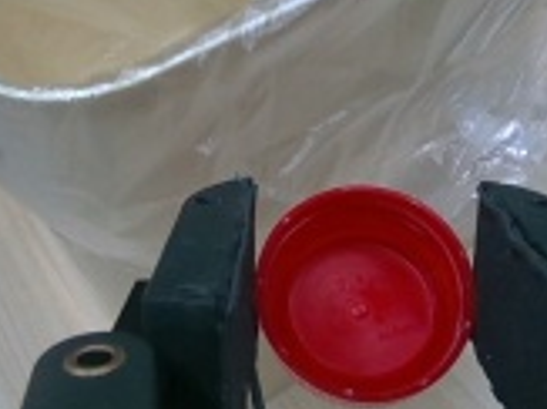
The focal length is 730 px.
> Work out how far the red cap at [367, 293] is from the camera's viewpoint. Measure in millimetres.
100 millimetres
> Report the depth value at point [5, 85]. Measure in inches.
5.0 inches
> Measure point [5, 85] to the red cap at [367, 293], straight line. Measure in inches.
2.8 inches
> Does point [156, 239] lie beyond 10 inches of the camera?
nope
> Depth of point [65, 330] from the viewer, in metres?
0.263 metres
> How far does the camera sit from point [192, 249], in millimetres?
84 millimetres
